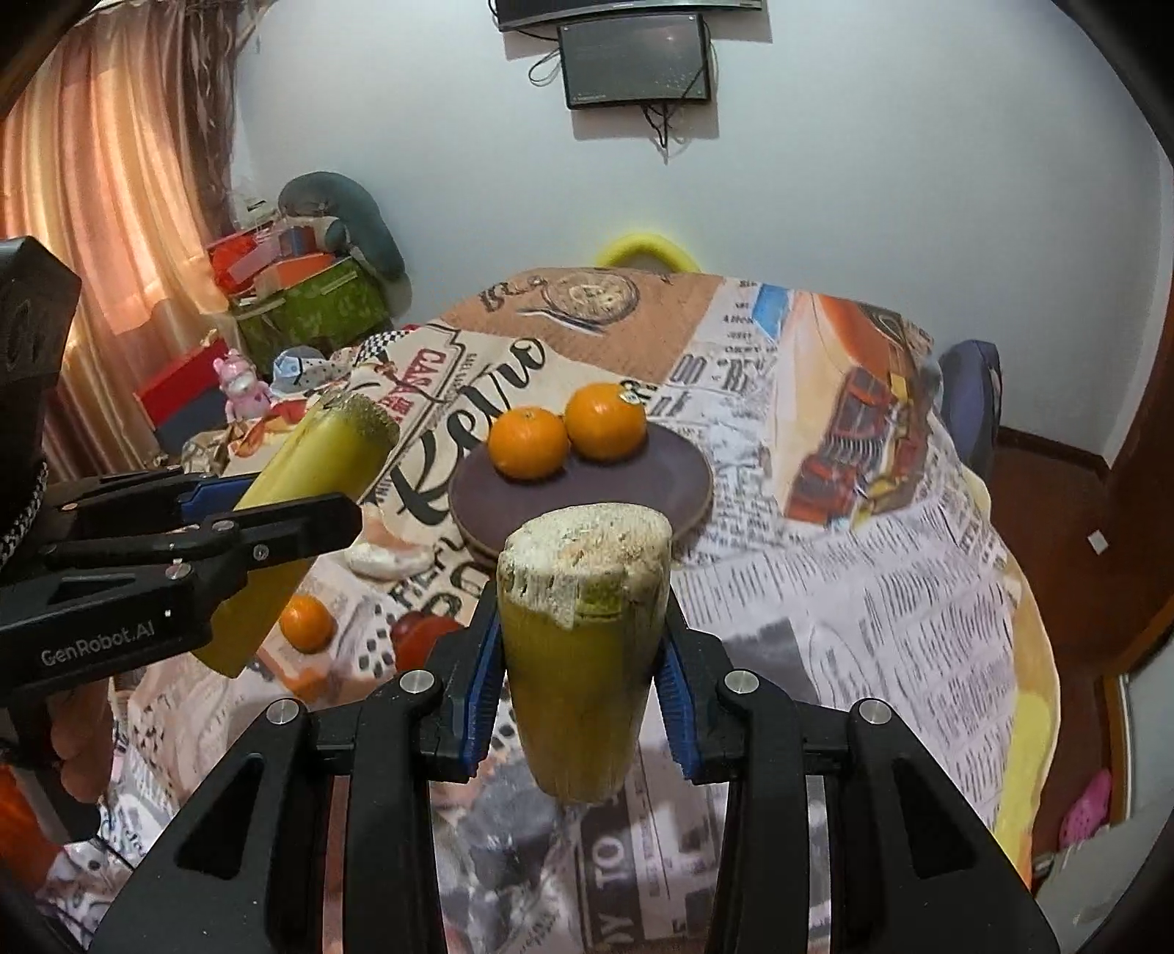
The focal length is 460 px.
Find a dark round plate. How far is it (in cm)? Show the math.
Pixel: (661, 478)
Endpoints: (449, 502), (713, 479)
Apparent size = √((713 − 449)² + (502 − 479)²) = 265 px
Physical size ≈ 19.0 cm
Distance = focal length × physical size ÷ apparent size = 460 × 19.0 ÷ 265 = 33.0 cm
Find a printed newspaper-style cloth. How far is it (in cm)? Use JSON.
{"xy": [844, 588], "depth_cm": 24.3}
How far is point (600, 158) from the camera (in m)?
1.046
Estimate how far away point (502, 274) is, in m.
1.386
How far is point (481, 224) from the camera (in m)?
1.281
